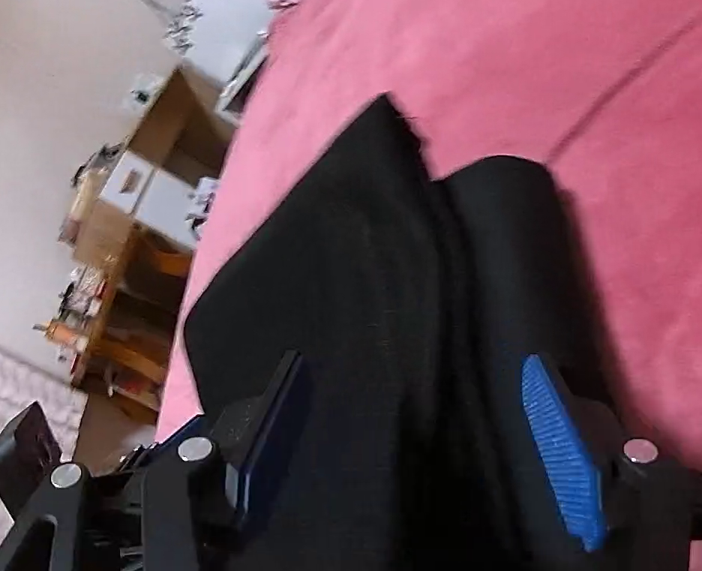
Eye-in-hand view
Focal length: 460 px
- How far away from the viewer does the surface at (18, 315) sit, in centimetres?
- 157.2 cm.
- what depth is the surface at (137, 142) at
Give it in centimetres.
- 183.0 cm.
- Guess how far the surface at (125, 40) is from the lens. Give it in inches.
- 75.8 in.
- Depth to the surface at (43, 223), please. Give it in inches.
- 71.4 in.
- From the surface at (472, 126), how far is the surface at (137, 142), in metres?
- 1.921 m.
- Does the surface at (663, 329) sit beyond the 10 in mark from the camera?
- No.
